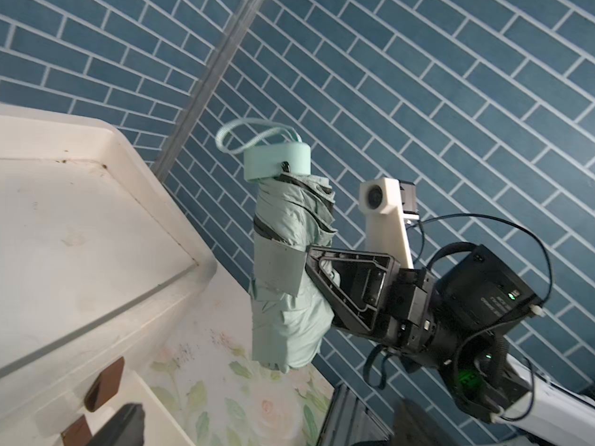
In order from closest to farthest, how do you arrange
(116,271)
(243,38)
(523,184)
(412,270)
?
(116,271)
(412,270)
(523,184)
(243,38)

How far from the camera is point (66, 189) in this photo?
0.25 meters

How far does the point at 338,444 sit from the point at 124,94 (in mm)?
770

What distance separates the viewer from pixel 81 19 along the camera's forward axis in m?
0.48

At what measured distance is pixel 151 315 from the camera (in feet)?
0.72

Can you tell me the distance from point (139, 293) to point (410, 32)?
26.98 inches

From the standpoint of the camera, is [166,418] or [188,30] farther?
[188,30]

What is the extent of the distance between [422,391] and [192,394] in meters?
0.49

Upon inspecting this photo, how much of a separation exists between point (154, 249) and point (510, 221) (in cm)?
64.6

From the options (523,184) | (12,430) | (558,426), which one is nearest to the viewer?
(12,430)

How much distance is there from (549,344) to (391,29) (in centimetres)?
64.9

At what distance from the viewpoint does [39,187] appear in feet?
0.77

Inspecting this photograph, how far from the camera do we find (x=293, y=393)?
627 mm

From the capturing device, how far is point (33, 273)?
183mm

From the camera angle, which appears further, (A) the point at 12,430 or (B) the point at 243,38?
(B) the point at 243,38

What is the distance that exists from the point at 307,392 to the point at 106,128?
583mm

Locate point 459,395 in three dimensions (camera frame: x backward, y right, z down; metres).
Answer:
(-0.332, 0.159, 0.161)

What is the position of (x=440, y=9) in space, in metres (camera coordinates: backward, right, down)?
(-0.646, 0.270, -0.384)

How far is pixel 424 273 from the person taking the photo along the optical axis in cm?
27.3

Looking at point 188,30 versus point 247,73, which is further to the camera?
point 247,73

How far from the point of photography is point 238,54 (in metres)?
0.77

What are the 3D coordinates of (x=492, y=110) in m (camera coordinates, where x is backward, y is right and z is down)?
(-0.638, 0.361, -0.198)

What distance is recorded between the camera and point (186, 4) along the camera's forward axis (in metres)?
0.62
